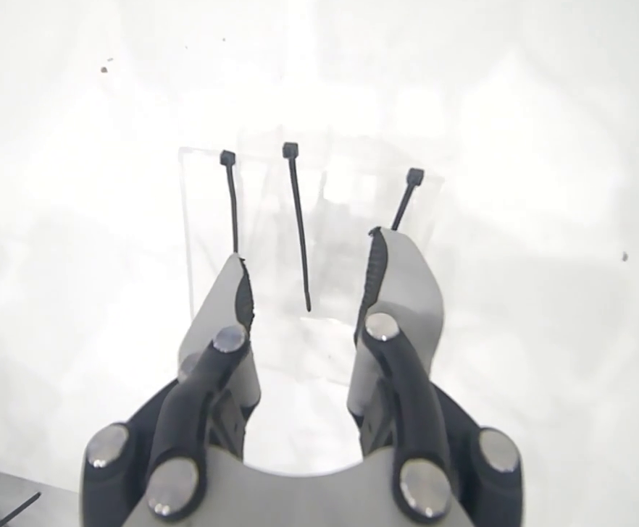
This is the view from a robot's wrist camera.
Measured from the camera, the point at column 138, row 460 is 6.1 cm away.
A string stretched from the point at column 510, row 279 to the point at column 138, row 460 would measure 15.8 cm.
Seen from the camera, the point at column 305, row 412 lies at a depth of 21.1 cm.
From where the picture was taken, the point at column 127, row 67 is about 14.3 cm away.
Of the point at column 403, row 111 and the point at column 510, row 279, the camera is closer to the point at column 403, row 111.
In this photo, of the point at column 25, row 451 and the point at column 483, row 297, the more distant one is the point at column 25, row 451.
